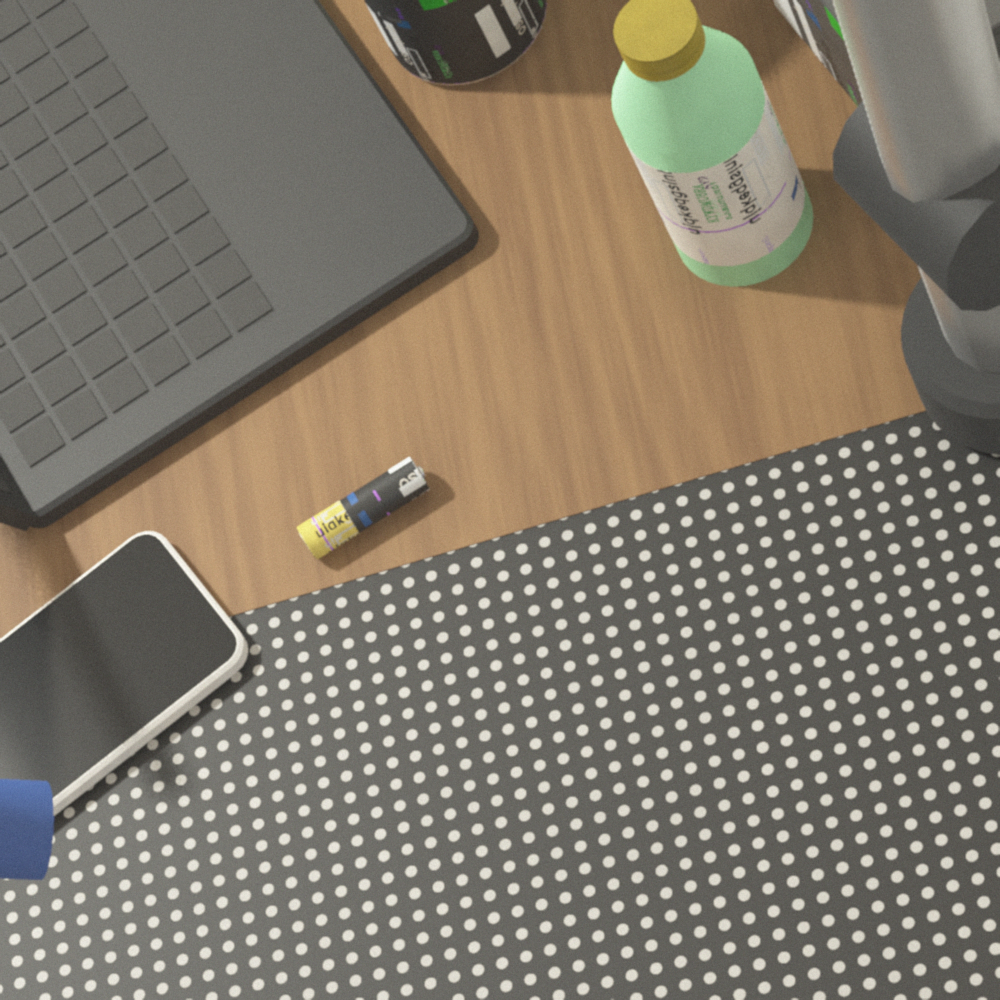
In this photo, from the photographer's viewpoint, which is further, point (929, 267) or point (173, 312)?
point (173, 312)

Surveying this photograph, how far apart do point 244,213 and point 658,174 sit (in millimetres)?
201

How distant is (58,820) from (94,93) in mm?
314

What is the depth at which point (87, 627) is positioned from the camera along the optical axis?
4.964ft

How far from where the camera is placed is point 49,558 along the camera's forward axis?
1.543 metres

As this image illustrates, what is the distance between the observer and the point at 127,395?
1552 millimetres

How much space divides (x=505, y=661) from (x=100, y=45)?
0.340 meters

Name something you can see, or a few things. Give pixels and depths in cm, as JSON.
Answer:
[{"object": "battery", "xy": [363, 508], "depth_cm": 149.7}]

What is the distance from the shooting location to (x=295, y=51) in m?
1.609

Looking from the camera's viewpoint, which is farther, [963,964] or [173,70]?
[173,70]

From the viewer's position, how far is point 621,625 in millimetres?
1458

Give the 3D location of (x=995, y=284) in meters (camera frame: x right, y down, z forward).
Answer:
(0.165, -0.072, 1.349)

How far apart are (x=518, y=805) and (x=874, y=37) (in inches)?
13.00

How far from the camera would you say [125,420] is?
1548 millimetres

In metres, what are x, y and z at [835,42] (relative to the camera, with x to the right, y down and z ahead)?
(0.124, -0.169, 1.491)

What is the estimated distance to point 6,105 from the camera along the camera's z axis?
1.637 meters

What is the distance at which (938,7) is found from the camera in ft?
4.071

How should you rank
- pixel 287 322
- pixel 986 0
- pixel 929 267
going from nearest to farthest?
pixel 929 267
pixel 986 0
pixel 287 322
